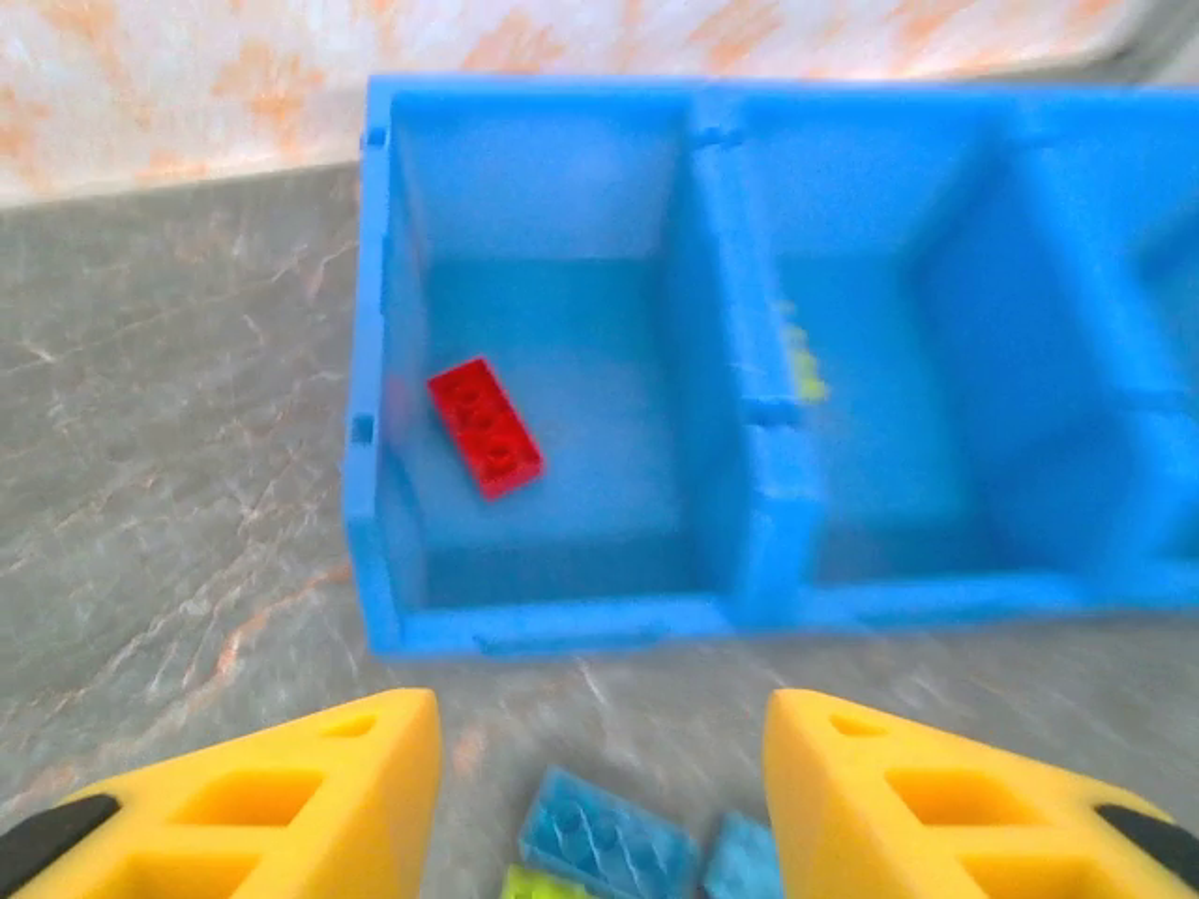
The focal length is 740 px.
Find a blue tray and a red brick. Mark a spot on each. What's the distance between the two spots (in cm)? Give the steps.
Blue tray: at (562, 618), depth ≈ 28.6 cm
Red brick: at (484, 427), depth ≈ 35.2 cm
Offset across the image ≈ 8.6 cm
Depth offset = 35.2 − 28.6 = 6.6 cm
Straight-line distance = √(offset across the image² + depth offset²) = √(8.6² + 6.6²) = 10.8 cm
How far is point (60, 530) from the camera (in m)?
0.338
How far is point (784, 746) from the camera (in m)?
0.086
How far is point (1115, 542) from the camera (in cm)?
29.2
